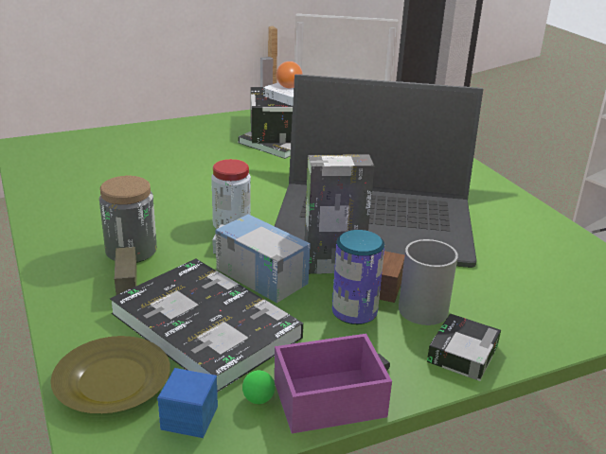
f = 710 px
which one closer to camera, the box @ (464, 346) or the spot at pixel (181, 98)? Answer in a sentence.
Comparing the box @ (464, 346) and the spot at pixel (181, 98), the smaller distance from the camera belongs to the box @ (464, 346).
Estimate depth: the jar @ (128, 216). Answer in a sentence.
The jar @ (128, 216) has a depth from the camera of 107.9 cm.
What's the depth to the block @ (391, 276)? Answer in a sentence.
Looking through the camera, the block @ (391, 276) is about 103.9 cm away.
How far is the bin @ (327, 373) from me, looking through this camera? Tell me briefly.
Measured from the camera, the bin @ (327, 373) is 91.0 cm away.
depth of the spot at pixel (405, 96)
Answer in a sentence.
The distance between the lens and the spot at pixel (405, 96) is 129.1 cm.
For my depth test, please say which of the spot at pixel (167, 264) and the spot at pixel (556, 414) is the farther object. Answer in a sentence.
For the spot at pixel (167, 264) versus the spot at pixel (556, 414), the deeper object is the spot at pixel (556, 414).
